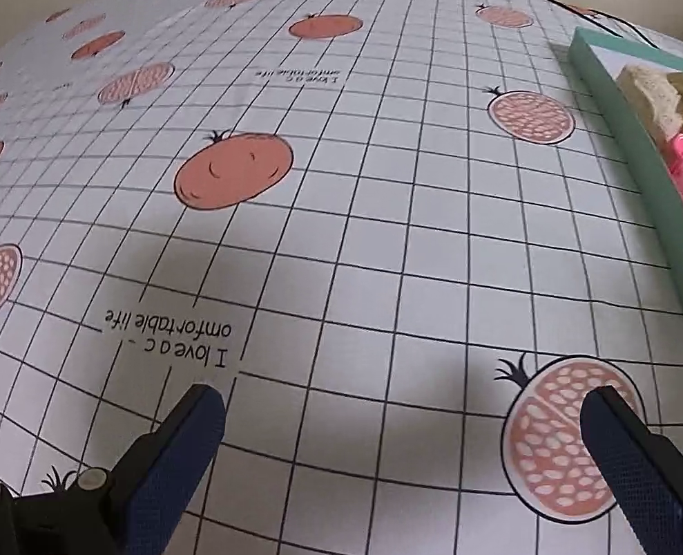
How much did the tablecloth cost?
Can't tell from the photo.
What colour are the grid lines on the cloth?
Black.
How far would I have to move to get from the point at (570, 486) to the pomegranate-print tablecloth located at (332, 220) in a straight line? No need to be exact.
Close to 0.16 m.
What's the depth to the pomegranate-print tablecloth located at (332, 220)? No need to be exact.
Approximately 0.20 m.
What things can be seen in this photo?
A patterned tablecloth, part of an open box with some items in it, some dark cords and two gripper fingers.
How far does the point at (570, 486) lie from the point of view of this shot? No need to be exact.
About 0.12 m.
